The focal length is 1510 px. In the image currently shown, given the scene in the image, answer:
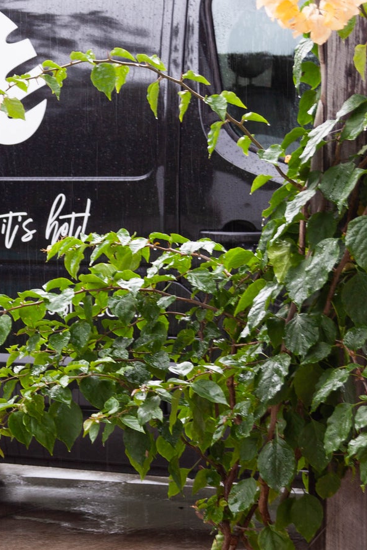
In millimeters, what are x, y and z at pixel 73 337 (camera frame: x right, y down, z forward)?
(-259, 147, 3552)

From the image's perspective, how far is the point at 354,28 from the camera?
3.31 meters

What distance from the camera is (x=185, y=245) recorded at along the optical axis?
3590 mm

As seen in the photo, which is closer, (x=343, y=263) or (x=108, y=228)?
(x=343, y=263)

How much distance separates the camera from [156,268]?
3.63 m

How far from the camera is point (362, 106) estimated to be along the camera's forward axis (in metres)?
3.16

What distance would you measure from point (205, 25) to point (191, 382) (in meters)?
3.26

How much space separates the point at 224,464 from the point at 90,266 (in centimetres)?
56

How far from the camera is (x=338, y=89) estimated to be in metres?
3.40

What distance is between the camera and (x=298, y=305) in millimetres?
3192

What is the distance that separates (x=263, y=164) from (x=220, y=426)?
9.14ft

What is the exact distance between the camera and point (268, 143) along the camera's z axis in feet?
20.0

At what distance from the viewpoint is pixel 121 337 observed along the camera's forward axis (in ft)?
11.9

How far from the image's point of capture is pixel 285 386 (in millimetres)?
3262

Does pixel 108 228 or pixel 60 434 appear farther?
pixel 108 228

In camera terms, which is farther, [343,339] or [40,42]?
[40,42]

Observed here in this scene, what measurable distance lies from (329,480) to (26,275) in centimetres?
334

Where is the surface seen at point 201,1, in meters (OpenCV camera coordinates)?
(0.07, -1.13, 6.29)

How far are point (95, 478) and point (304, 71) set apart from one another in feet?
18.2

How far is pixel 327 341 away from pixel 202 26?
10.8 feet

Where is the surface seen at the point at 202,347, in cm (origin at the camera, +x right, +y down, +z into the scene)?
(4, 17, 362)
